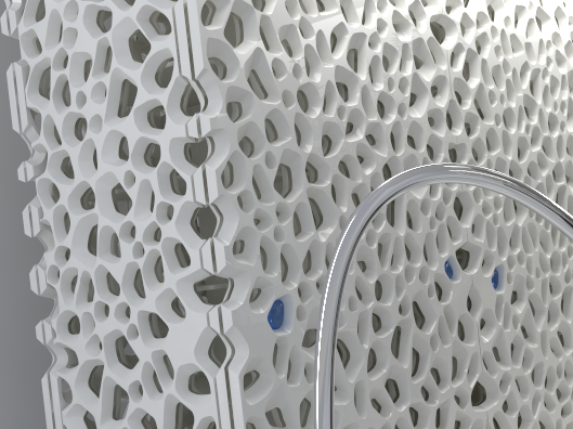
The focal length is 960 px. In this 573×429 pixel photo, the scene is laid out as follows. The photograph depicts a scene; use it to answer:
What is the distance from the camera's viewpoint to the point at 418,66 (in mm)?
5323

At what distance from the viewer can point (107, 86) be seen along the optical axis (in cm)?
415

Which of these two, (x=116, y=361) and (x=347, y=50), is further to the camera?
(x=347, y=50)

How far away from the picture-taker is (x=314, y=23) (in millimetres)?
4467

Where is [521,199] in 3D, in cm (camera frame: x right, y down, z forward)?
(71, -4, 302)

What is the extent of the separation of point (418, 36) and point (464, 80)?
50 cm

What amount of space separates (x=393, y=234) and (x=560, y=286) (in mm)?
1979

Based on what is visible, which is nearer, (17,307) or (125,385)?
(125,385)

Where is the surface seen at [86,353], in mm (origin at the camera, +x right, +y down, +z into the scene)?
(-913, 634, 4296)

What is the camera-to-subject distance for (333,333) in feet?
9.04

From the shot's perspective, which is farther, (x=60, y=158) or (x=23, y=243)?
(x=23, y=243)

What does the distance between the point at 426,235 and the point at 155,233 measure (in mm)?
1578

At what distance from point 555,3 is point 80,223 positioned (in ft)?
12.9

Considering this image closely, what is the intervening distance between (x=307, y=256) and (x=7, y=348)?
2.23 meters

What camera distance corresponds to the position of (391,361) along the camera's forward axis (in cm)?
463

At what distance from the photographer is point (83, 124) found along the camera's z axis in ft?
15.9

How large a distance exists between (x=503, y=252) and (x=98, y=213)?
2603mm

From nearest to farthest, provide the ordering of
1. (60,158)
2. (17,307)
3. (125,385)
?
(125,385)
(60,158)
(17,307)

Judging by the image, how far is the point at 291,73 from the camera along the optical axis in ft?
14.0

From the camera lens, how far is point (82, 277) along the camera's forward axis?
4310 millimetres

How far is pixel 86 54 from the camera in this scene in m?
4.26

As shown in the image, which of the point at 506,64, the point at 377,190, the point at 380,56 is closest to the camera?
the point at 377,190

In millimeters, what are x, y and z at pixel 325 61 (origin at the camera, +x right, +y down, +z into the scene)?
(174, -705, 4556)
